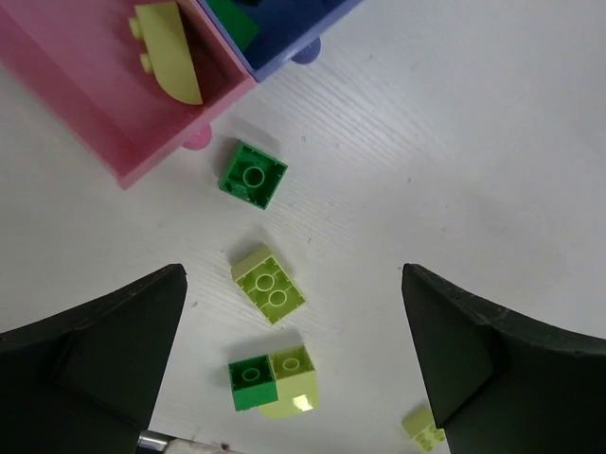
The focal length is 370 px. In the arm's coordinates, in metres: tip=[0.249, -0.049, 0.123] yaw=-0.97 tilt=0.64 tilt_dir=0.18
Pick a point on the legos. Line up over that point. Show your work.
Legos: pixel (254, 177)
Where the gripper would land: (249, 207)
Gap right in the picture ~ 0.001 m
Gap up in the picture ~ 0.023 m
Picture right, in the arm's axes = (cos(yaw), sin(yaw)) = (cos(-0.97), sin(-0.97)) = (0.565, -0.825)
Picture up, in the arm's axes = (-sin(yaw), cos(yaw)) = (0.825, 0.565)
Move = gap right * picture right + gap up * picture up = 0.001 * (0.565, -0.825) + 0.023 * (0.825, 0.565) = (0.020, 0.012) m
Target = tip + move = (0.249, -0.049) + (0.020, 0.012) = (0.269, -0.037) m
Length of the move = sqrt(0.020**2 + 0.012**2) = 0.023 m
Lined up to begin with (within 0.02 m)? 0.023 >= 0.02, so no
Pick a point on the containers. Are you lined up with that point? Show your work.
Containers: pixel (65, 66)
Where the gripper would land: (249, 207)
Gap right in the picture ~ -0.094 m
Gap up in the picture ~ 0.087 m
Picture right, in the arm's axes = (cos(yaw), sin(yaw)) = (cos(-0.97), sin(-0.97)) = (0.565, -0.825)
Picture up, in the arm's axes = (-sin(yaw), cos(yaw)) = (0.825, 0.565)
Move = gap right * picture right + gap up * picture up = -0.094 * (0.565, -0.825) + 0.087 * (0.825, 0.565) = (0.019, 0.127) m
Target = tip + move = (0.249, -0.049) + (0.019, 0.127) = (0.268, 0.078) m
Length of the move = sqrt(0.019**2 + 0.127**2) = 0.128 m
Lined up (within 0.02 m)? 0.128 >= 0.02, so no
